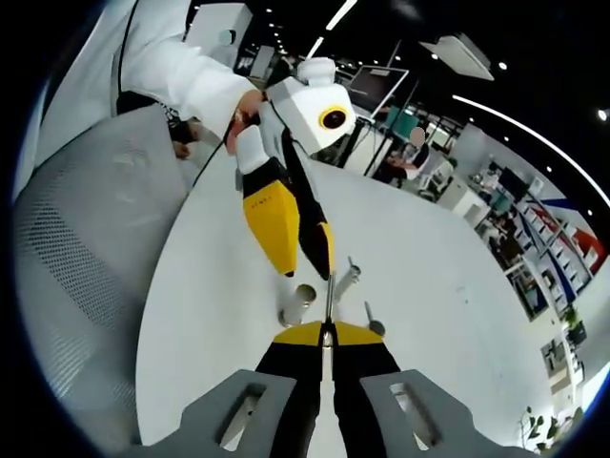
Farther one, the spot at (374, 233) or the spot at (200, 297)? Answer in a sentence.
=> Out of the spot at (374, 233) and the spot at (200, 297), the one further from the camera is the spot at (374, 233).
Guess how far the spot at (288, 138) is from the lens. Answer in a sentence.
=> The range from the camera to the spot at (288, 138) is 17.7 centimetres.
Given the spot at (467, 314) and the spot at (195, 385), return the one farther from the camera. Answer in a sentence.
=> Of the spot at (467, 314) and the spot at (195, 385), the more remote from the camera is the spot at (467, 314).
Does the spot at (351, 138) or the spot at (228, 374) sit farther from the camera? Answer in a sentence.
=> When the spot at (351, 138) and the spot at (228, 374) are compared by camera distance, the farther is the spot at (351, 138).
